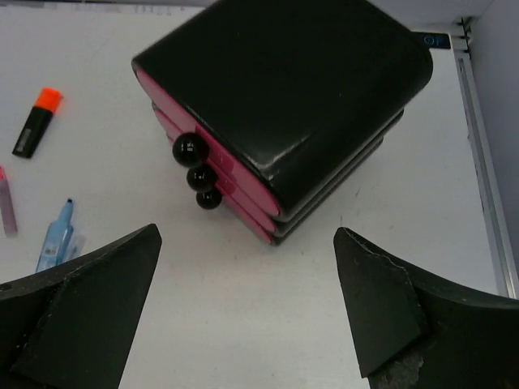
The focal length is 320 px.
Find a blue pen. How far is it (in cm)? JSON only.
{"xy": [60, 230], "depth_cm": 38.4}
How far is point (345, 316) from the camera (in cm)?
36.8
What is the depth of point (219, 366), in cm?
34.9
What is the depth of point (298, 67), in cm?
25.4
